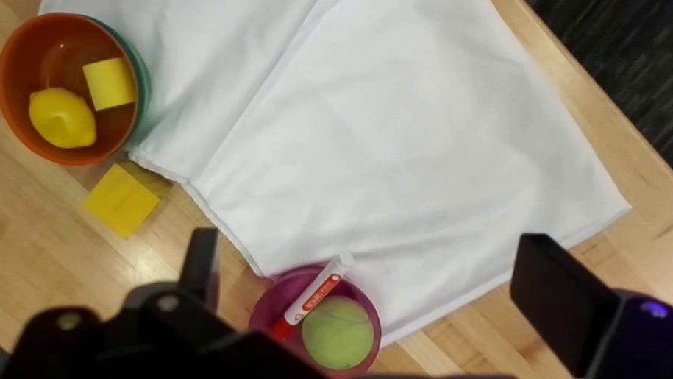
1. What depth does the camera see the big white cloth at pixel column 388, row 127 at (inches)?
roughly 18.9 inches
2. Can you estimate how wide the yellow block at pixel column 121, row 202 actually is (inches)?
roughly 2.0 inches
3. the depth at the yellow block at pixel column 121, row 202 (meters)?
roughly 0.468 meters
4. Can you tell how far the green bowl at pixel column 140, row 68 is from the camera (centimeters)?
roughly 43.9 centimeters
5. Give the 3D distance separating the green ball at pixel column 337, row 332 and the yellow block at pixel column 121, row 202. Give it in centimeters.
roughly 21.9 centimeters
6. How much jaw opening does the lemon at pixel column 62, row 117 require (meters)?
roughly 0.053 meters
